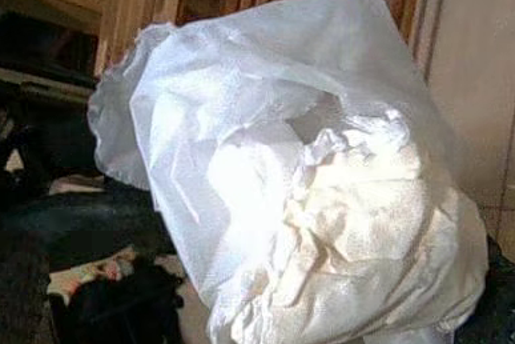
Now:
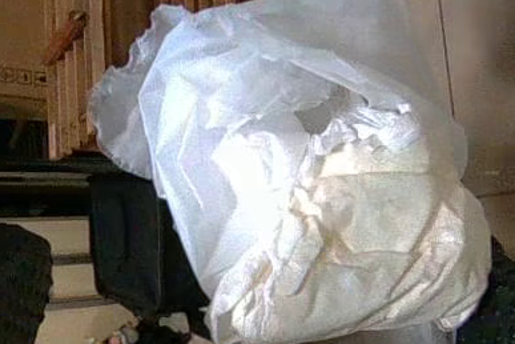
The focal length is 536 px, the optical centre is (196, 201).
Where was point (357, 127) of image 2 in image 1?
moved
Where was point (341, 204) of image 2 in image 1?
moved
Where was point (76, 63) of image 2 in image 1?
out of view
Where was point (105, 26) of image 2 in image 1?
out of view
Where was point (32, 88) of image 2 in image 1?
out of view
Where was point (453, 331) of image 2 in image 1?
on the gripper
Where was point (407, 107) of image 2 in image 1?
on the gripper
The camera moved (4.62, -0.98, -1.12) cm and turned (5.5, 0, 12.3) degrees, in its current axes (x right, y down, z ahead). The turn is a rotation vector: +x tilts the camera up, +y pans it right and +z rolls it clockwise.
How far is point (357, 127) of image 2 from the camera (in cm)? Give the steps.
Same point in image 1: it moved, so can't triangulate
Estimated depth: about 7.8 cm
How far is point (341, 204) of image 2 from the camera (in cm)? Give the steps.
Same point in image 1: it moved, so can't triangulate
Estimated depth: about 7.3 cm
